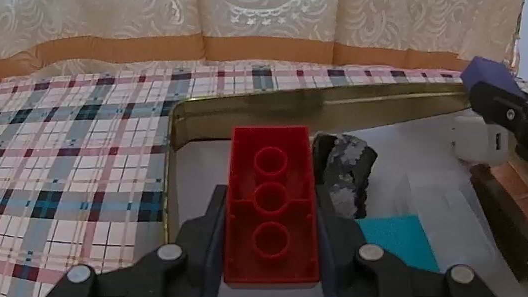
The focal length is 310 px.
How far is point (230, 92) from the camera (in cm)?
29.4
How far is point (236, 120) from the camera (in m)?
0.208
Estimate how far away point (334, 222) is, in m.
0.094
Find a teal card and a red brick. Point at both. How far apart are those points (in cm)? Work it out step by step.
Teal card: pixel (400, 241), depth ≈ 12.9 cm
Red brick: pixel (270, 206), depth ≈ 11.1 cm
Gap in the image plane ≈ 6.7 cm
Depth gap = 12.9 − 11.1 = 1.8 cm
Straight-line distance = √(gap in the image plane² + depth gap²) = √(6.7² + 1.8²) = 6.9 cm
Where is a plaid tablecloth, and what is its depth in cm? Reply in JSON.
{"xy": [29, 176], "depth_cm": 18.1}
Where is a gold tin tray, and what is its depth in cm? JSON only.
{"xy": [279, 101], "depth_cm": 21.3}
